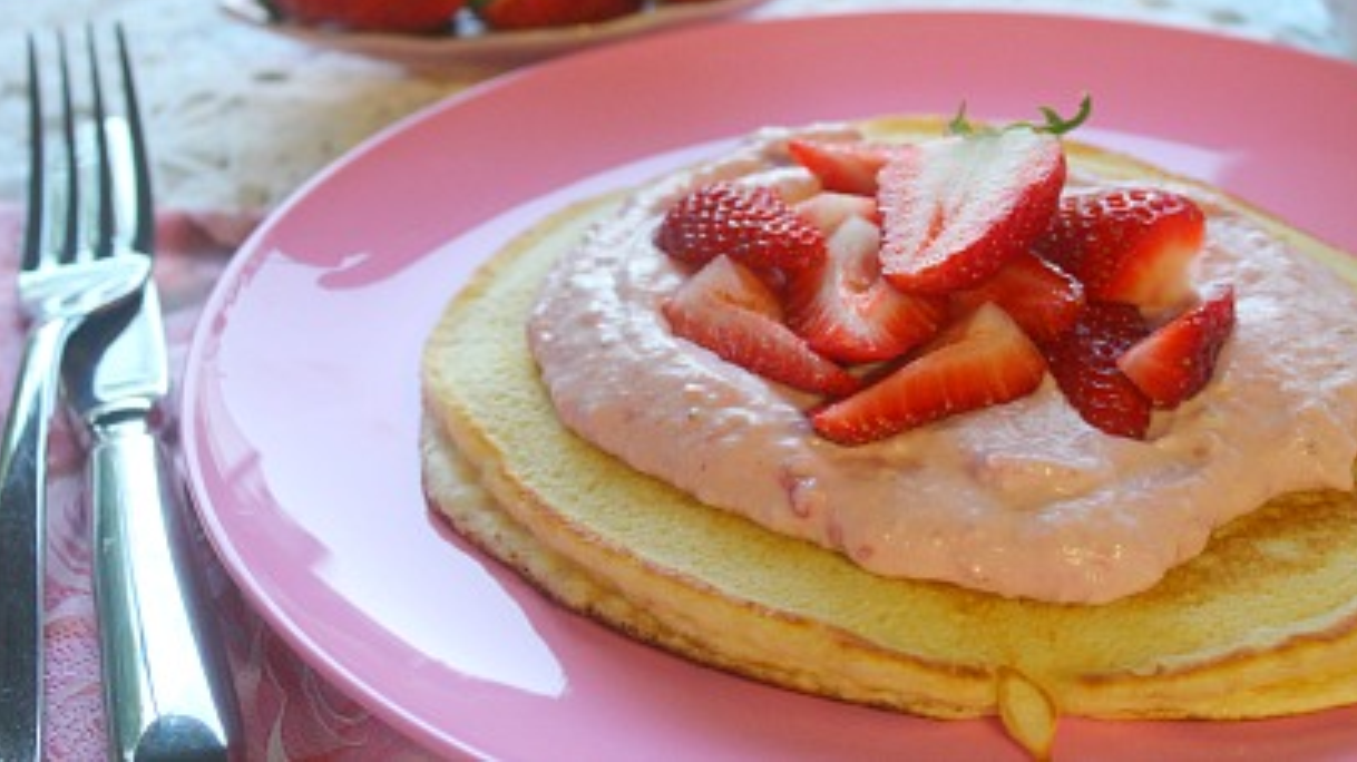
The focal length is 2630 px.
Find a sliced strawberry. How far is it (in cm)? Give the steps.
Position in the image: (940, 382)
Edge pixels: (820, 432), (1034, 345)
Apparent span = √((1034 − 820)² + (432 − 345)²) = 231 px
Real span ≈ 3.0 cm
Distance = focal length × real span ÷ apparent span = 2630 × 3.0 ÷ 231 = 34.2 cm
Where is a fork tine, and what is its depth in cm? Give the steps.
Position in the image: (35, 168)
Edge pixels: (35, 38), (35, 265)
Apparent span = 265 − 38 = 227 px
Real span ≈ 3.6 cm
Distance = focal length × real span ÷ apparent span = 2630 × 3.6 ÷ 227 = 41.7 cm
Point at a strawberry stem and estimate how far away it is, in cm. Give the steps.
Position in the image: (1021, 125)
Edge pixels: (947, 128), (1087, 118)
Apparent span = √((1087 − 947)² + (128 − 118)²) = 140 px
Real span ≈ 2.0 cm
Distance = focal length × real span ÷ apparent span = 2630 × 2.0 ÷ 140 = 37.6 cm
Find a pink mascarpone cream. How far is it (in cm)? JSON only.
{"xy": [977, 459], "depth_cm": 33.0}
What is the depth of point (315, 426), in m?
0.365
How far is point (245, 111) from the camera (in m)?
0.497
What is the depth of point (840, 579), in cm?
32.6
